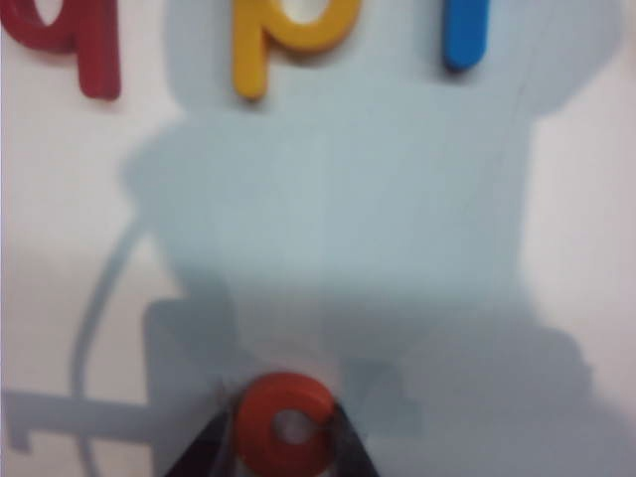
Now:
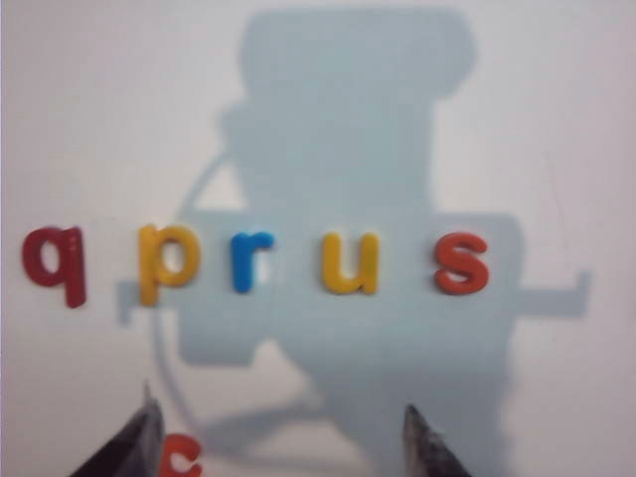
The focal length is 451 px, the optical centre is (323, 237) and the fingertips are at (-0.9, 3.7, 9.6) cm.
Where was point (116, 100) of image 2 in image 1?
out of view
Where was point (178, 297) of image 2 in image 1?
[311, 87]
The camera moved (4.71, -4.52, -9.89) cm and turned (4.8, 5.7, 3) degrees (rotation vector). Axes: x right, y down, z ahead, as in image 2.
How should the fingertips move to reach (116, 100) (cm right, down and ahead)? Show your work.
In image 1: out of view, so can't triangulate
Depth ≈ 17.3 cm
Right of the camera = (x − centre x) × depth / focal length = (116 − 323) × 17.3 / 451 = -7.9 cm
Down from the camera = (y − centre y) × depth / focal length = (100 − 237) × 17.3 / 451 = -5.3 cm
Offset = (right, down, depth) − fingertips = (-7.9, -5.3, 17.3) − (-0.9, 3.7, 9.6) = (-7.0, -9.0, 7.7) cm
Between the fingers? no
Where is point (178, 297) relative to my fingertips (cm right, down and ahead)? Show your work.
In image 1: (311, 87)
Lens distortion: small
Corrected for the turn = (311, 87) rotated by (-4.8, -5.7, -3) degrees = (260, 129)
Parallax in y = 129 − 297 = -168 px
Pixels from centre = 129 − 237 = -108 px
Depth = (focal length × move down − pixels from centre × move ahead) / parallax = (451 × (-4.52) − (-108) × (-9.89)) / (-168) = (-2038.52 − 1068.12) / (-168) = -3106.64 / (-168) = 18.5 cm
Right of the camera = (x − centre x) × depth / focal length = (178 − 323) × 18.5 / 451 = -5.9 cm
Down from the camera = (y − centre y) × depth / focal length = (297 − 237) × 18.5 / 451 = 2.5 cm
Offset = (right, down, depth) − fingertips = (-5.9, 2.5, 18.5) − (-0.9, 3.7, 9.6) = (-5.0, -1.2, 8.9) cm
Between the fingers? no
